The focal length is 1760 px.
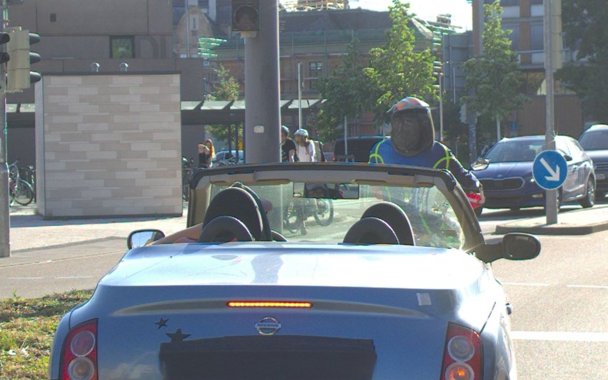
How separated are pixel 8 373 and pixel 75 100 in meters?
24.4

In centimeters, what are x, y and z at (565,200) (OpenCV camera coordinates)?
(475, 18, 3195)

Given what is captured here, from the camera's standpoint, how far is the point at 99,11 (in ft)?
237

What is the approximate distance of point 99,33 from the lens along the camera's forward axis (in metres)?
72.2

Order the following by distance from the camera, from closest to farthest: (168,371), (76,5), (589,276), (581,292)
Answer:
(168,371) → (581,292) → (589,276) → (76,5)

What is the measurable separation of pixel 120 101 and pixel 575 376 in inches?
947

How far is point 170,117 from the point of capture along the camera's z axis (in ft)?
114

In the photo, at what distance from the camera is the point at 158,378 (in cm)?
585

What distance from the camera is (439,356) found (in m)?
5.80

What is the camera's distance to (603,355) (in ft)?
41.0

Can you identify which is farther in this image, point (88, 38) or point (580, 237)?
point (88, 38)

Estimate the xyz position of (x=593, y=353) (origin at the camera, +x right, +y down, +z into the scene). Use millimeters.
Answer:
(2072, 1162, 12553)

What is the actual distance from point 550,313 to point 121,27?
58.5 metres

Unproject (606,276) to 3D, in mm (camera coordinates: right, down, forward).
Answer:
(3250, 918, 18837)

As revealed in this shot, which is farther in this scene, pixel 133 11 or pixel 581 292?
pixel 133 11

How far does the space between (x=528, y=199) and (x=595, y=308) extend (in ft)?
54.3

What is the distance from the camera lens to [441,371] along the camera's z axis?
19.0 ft

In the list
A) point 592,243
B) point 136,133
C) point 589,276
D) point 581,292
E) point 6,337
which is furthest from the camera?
point 136,133

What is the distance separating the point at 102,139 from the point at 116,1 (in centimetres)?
3847

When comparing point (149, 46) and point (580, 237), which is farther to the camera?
point (149, 46)

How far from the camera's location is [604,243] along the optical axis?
23871 mm

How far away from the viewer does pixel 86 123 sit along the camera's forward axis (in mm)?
34520

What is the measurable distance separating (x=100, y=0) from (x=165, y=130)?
38294 mm
